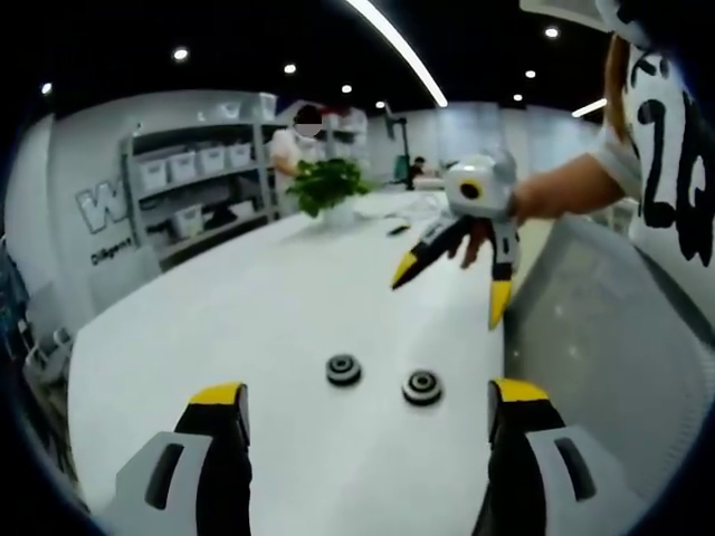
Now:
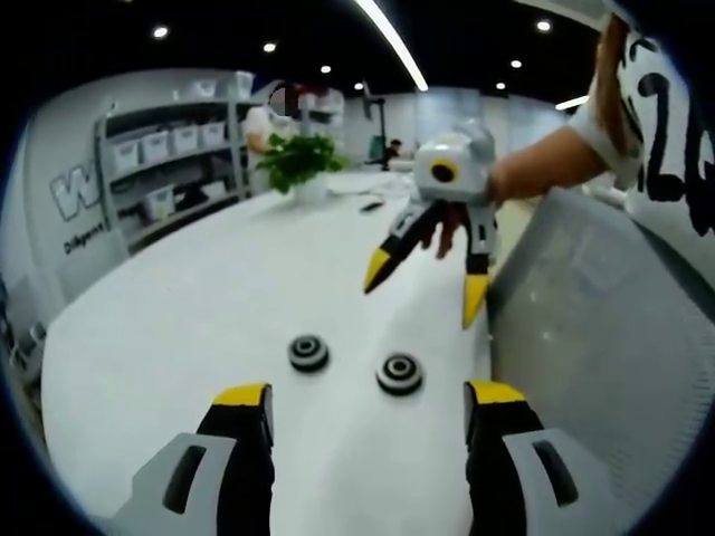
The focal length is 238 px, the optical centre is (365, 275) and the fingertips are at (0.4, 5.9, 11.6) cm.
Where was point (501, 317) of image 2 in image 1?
[518, 334]
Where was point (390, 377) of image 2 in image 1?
[414, 391]
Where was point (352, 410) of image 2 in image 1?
[379, 420]
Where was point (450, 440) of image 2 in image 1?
[469, 444]
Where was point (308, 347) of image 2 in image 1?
[343, 365]
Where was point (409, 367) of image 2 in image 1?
[430, 382]
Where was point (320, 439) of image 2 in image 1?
[350, 443]
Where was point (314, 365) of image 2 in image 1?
[348, 380]
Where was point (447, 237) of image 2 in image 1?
[472, 250]
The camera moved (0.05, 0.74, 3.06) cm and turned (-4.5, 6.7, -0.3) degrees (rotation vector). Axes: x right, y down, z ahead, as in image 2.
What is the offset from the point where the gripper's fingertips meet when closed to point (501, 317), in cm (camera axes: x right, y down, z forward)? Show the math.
In image 1: (518, 334)
Lens distortion: too large to triangulate
Depth ~ 29.3 cm
Right of the camera ~ 19.2 cm
Down from the camera ~ 6.0 cm
From the fingertips = (right, down, depth) - fingertips = (19.2, 6.0, 29.3) - (0.4, 5.9, 11.6) = (18.8, 0.1, 17.7) cm
Between the fingers? no
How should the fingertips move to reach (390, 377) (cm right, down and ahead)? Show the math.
In image 1: (414, 391)
Lens distortion: too large to triangulate
Depth ~ 19.8 cm
Right of the camera ~ 2.3 cm
Down from the camera ~ 9.2 cm
From the fingertips = (right, down, depth) - fingertips = (2.3, 9.2, 19.8) - (0.4, 5.9, 11.6) = (1.9, 3.3, 8.2) cm
Between the fingers? no
